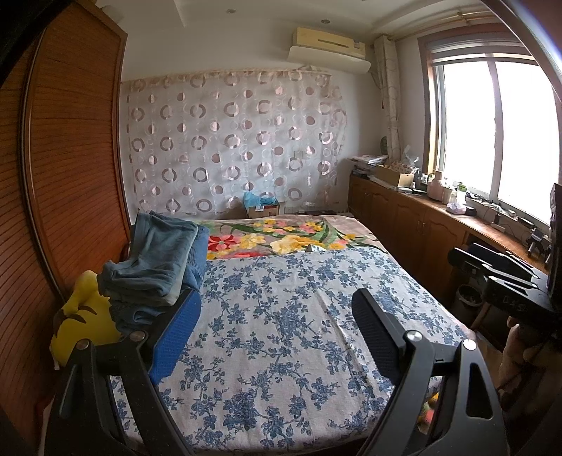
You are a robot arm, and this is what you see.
Looking at the spot at 136,187 and the bed located at 281,315, the camera sits closer to the bed located at 281,315.
Comparing the spot at 230,411 and the spot at 144,193, the more distant object is the spot at 144,193.
Measured from the camera, the closer of the spot at 285,132 and the spot at 189,234 is the spot at 189,234.
